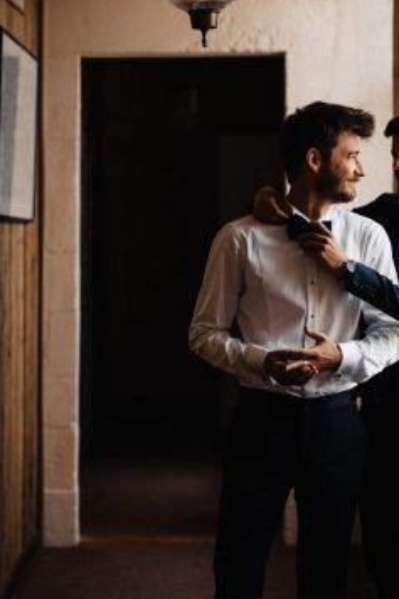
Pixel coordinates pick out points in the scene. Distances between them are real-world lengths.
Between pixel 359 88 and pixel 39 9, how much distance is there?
1393 millimetres

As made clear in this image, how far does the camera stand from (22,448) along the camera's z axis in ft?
13.9

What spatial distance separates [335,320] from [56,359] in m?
2.42

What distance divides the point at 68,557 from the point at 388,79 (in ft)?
7.95

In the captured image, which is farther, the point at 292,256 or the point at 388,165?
the point at 388,165

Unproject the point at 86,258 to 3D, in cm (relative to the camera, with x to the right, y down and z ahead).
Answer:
(-64, -24, 619)

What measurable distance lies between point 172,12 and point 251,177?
2205 mm

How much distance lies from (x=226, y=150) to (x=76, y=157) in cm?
222

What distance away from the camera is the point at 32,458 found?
4.52 meters

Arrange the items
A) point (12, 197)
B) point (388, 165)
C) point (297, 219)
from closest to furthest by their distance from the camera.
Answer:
point (297, 219) → point (12, 197) → point (388, 165)

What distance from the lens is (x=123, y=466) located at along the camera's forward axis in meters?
6.10

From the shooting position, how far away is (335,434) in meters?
2.40

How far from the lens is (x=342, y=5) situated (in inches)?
182

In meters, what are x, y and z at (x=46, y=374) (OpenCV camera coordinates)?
(-0.66, 0.32, 4.68)

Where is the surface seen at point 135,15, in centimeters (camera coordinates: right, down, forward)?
(-27, -121, 463)

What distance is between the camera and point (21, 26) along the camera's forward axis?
414 cm

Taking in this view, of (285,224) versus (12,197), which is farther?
(12,197)

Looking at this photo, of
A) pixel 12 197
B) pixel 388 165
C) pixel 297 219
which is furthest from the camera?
pixel 388 165

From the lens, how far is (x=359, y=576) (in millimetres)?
4177

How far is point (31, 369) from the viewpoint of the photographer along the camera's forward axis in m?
4.44

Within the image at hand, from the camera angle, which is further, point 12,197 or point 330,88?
point 330,88

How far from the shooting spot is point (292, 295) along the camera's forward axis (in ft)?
7.93

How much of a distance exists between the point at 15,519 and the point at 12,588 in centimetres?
26
